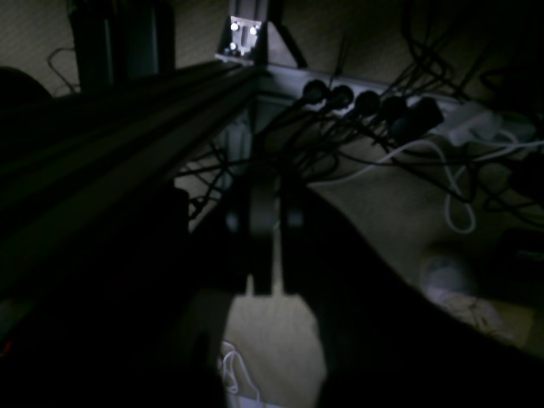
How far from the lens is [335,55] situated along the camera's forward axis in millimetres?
628

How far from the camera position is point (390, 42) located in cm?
60.8

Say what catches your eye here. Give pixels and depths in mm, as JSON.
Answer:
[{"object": "power strip", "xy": [381, 107], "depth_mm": 630}]

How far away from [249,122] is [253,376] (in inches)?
33.42

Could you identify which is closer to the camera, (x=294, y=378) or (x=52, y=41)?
(x=52, y=41)

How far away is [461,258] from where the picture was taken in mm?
774

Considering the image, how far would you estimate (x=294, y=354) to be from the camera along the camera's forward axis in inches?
38.70

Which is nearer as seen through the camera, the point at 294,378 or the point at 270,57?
the point at 270,57

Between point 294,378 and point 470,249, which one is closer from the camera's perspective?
point 470,249

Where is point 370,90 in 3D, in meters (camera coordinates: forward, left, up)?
(0.631, -0.200, 0.231)

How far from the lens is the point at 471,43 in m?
0.560

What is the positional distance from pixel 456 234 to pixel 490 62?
0.390m

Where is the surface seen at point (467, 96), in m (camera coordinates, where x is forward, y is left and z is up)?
(0.598, -0.380, 0.208)

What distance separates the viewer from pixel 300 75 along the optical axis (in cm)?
64.4

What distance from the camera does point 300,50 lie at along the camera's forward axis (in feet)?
2.073

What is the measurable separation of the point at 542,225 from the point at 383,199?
364 millimetres

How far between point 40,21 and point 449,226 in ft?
3.454

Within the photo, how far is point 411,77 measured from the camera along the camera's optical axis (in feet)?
1.985
